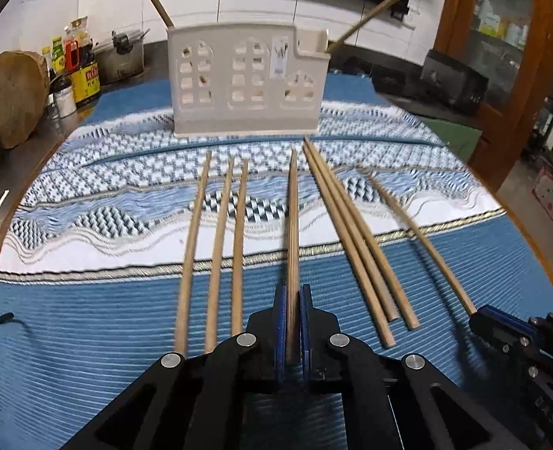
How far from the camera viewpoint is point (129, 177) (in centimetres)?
23.0

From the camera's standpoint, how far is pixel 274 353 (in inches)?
2.95

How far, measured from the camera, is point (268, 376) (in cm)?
6.6

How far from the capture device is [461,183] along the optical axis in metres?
0.284

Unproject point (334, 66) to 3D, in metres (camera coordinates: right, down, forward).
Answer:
(0.257, -0.737, 0.946)

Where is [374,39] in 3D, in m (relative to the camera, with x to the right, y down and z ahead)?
(0.472, -0.942, 0.902)

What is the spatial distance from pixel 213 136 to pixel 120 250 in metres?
0.181

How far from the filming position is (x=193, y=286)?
0.158m

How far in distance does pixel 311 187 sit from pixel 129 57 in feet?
2.853

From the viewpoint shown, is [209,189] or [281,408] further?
[209,189]

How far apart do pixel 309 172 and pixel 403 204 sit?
106 millimetres

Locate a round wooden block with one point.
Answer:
(9, 96)

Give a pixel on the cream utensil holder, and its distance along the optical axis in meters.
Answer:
(247, 88), 0.250 meters

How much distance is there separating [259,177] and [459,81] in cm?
105.9

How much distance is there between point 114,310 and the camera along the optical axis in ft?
0.449

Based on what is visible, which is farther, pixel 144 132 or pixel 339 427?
pixel 144 132

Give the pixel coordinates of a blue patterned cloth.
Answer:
(93, 330)

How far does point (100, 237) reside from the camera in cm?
17.6

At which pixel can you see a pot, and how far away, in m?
(118,58), 0.567 m

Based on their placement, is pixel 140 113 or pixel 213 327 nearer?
pixel 213 327

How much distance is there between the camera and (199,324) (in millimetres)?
140
